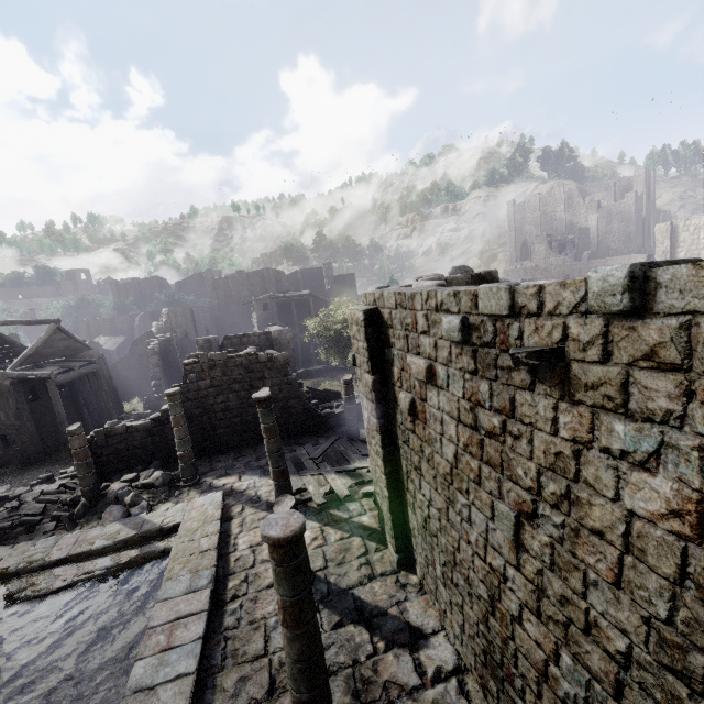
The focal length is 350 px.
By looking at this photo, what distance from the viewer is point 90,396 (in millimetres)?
27359

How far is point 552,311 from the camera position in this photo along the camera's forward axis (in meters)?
3.44

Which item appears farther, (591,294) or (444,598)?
(444,598)

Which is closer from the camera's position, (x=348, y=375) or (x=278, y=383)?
(x=348, y=375)

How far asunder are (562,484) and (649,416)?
1.29 m

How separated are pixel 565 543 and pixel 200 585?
8474 millimetres

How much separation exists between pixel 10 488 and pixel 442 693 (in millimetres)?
18897

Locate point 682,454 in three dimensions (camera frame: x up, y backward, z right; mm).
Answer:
(-736, -2518, 2364)

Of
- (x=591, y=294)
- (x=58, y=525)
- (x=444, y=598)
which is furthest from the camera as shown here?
(x=58, y=525)

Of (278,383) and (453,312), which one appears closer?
(453,312)

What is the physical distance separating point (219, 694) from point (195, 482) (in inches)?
349

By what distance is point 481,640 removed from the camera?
577cm

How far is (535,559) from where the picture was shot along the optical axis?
4.22 metres

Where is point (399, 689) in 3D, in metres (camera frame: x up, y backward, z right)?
(-5.97, -6.23, 0.85)

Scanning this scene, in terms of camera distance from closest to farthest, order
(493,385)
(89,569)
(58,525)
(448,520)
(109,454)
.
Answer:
1. (493,385)
2. (448,520)
3. (89,569)
4. (58,525)
5. (109,454)

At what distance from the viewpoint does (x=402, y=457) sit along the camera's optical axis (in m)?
7.89

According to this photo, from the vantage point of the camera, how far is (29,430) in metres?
21.1

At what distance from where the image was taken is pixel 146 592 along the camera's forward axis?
368 inches

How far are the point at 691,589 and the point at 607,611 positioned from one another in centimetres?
103

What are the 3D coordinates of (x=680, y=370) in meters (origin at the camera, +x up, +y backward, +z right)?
(-0.13, -2.45, 2.29)

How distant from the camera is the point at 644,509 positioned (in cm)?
285

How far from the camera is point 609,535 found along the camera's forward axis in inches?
126

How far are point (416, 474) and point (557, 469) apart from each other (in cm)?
387
